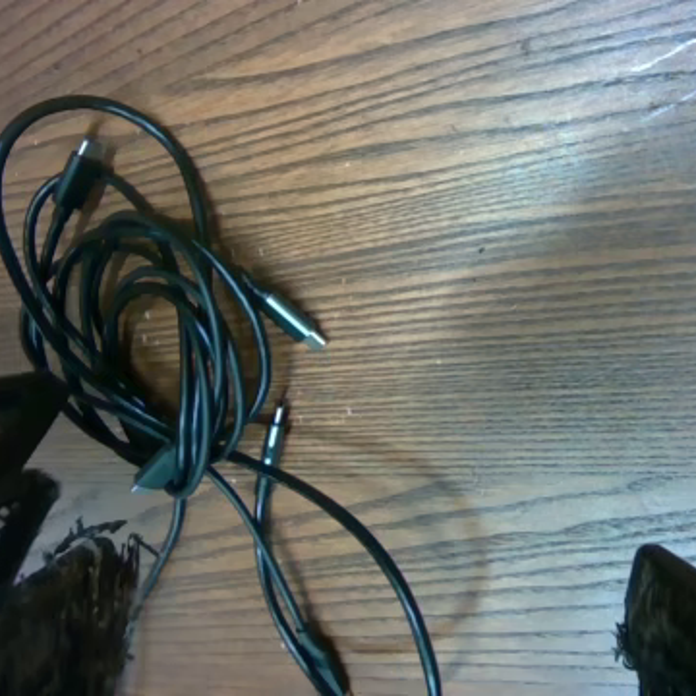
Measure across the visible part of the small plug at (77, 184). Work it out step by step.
Physical size ≈ 3.1 cm
Edges: (64, 211), (98, 144)
Apparent size = √((98 - 64)² + (211 - 144)²) = 75 px
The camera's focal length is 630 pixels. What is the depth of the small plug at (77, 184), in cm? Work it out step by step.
Distance from the camera = focal length · physical size / apparent size = 630 · 3.1 / 75 = 26.0 cm
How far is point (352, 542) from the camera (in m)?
0.259
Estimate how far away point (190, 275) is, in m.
0.239
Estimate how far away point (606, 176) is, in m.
0.190
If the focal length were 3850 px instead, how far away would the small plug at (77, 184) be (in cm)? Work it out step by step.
Distance from the camera = focal length · physical size / apparent size = 3850 · 3.1 / 75 = 159.1 cm
